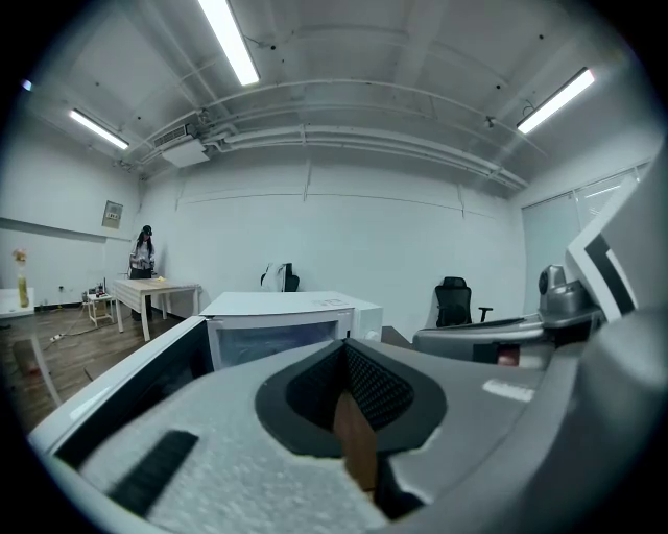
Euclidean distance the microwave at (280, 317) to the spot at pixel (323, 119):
9.0 ft
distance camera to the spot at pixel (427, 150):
5.5 ft
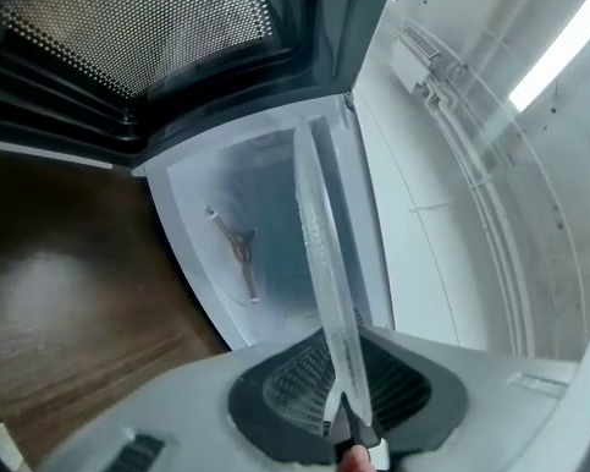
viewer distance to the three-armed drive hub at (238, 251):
1.1 ft
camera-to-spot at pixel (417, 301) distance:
5.4 ft
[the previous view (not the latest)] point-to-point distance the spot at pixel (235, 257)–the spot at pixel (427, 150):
10.1 ft
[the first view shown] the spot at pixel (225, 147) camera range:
5.7 ft
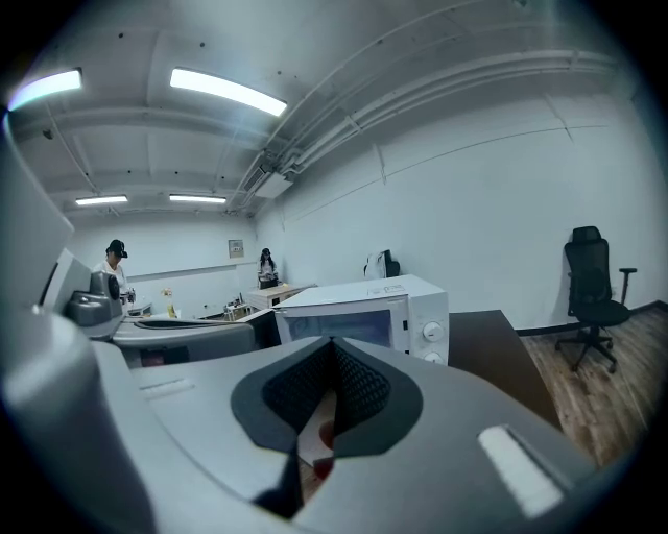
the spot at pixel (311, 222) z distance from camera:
9.8 ft
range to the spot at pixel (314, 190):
9.4 ft
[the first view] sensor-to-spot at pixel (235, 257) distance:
6.8 ft
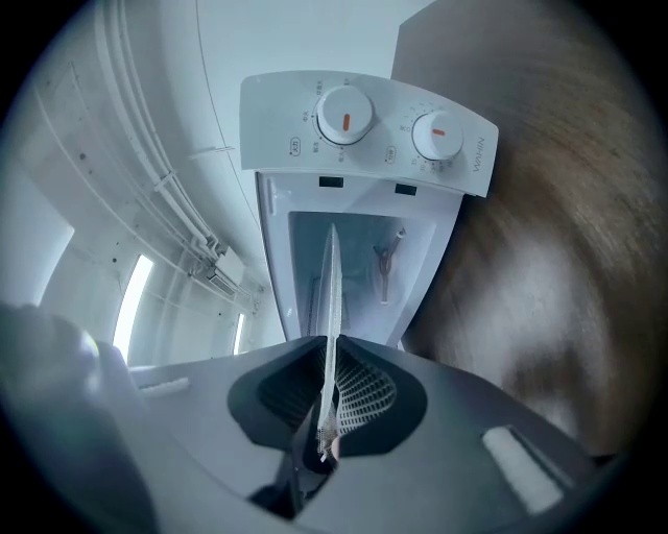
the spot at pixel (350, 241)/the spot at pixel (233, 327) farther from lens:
The spot at pixel (233, 327)
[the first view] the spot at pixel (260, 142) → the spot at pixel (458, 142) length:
10.2 ft
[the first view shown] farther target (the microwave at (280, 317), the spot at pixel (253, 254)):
The spot at pixel (253, 254)
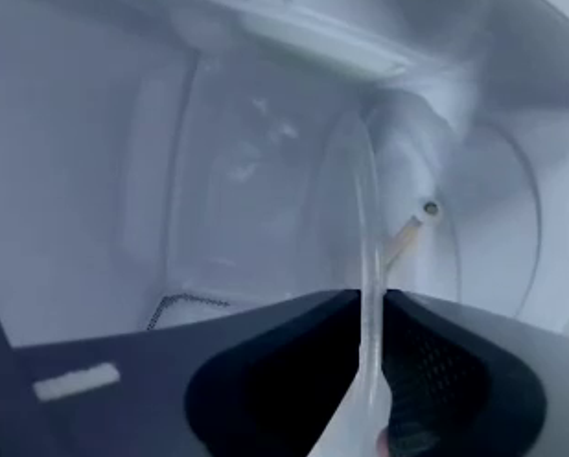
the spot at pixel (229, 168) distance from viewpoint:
1.0 ft
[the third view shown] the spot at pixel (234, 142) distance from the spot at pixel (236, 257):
10.7 ft
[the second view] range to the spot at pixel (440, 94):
5.1 ft
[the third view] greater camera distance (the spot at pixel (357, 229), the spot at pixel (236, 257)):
The spot at pixel (236, 257)
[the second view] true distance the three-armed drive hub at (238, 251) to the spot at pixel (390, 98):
10.9 ft
